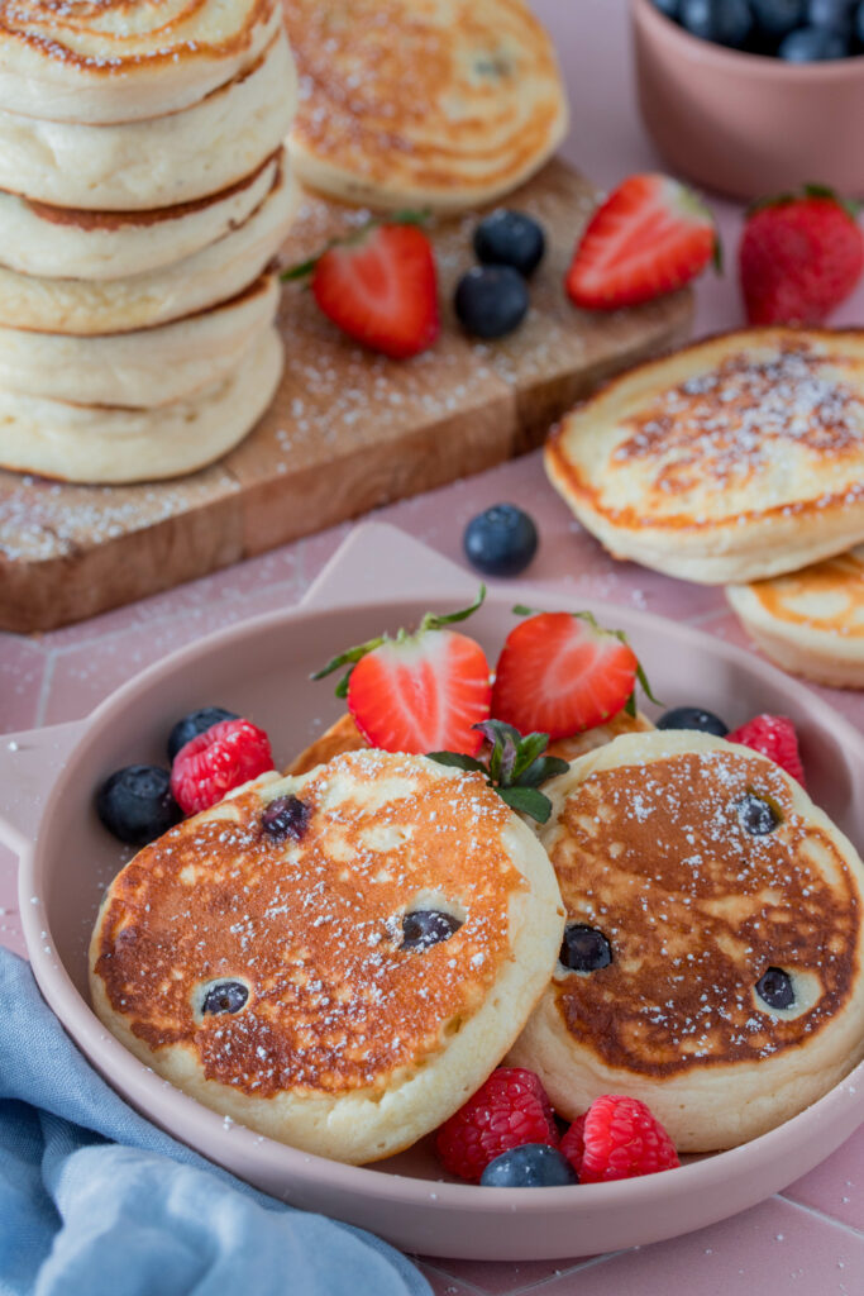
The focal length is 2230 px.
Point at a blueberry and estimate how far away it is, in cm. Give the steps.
Pixel: (529, 1168)
Edge pixels: (482, 1173), (572, 1167)
Size in the image = sqrt((572 - 482)**2 + (1173 - 1167)**2) = 90 px
Real size ~ 1.7 cm
Depth = focal length * real size / size in the image = 2230 * 1.7 / 90 = 42.1 cm
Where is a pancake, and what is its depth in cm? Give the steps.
Pixel: (332, 951)
Edge pixels: (99, 1013), (557, 896)
Size in the image = sqrt((557 - 99)**2 + (1013 - 896)**2) = 473 px
Real size ~ 9.5 cm
Depth = focal length * real size / size in the image = 2230 * 9.5 / 473 = 44.8 cm
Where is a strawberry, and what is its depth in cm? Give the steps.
Pixel: (419, 687)
Edge pixels: (313, 679), (490, 686)
Size in the image = sqrt((490 - 313)**2 + (686 - 679)**2) = 177 px
Real size ~ 3.9 cm
Depth = focal length * real size / size in the image = 2230 * 3.9 / 177 = 49.1 cm
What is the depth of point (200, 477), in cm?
61.1
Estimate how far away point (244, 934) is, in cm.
45.5
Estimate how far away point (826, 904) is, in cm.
46.8
